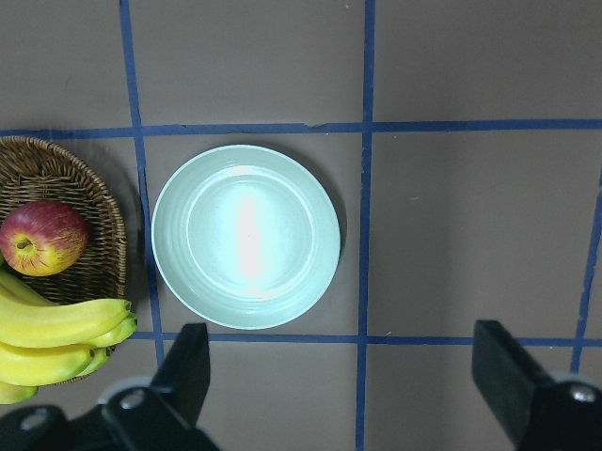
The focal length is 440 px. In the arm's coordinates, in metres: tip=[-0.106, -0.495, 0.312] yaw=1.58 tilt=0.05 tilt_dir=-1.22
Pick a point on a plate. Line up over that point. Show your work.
Plate: pixel (245, 232)
Where the gripper would land: (339, 195)
Gap right in the image ~ -0.100 m
Gap up in the image ~ -0.039 m
Image right, in the arm's axes = (cos(yaw), sin(yaw)) = (cos(1.58), sin(1.58)) = (-0.009, 1.000)
Image up, in the arm's axes = (-sin(yaw), cos(yaw)) = (-1.000, -0.009)
Move = gap right * image right + gap up * image up = -0.100 * (-0.009, 1.000) + (-0.039) * (-1.000, -0.009) = (0.040, -0.100) m
Goal = tip + move = (-0.106, -0.495) + (0.040, -0.100) = (-0.066, -0.595) m
Distance to move = sqrt(0.040**2 + (-0.100)**2) = 0.108 m
Lined up before the move (within 0.02 m)? 0.108 >= 0.02, so no
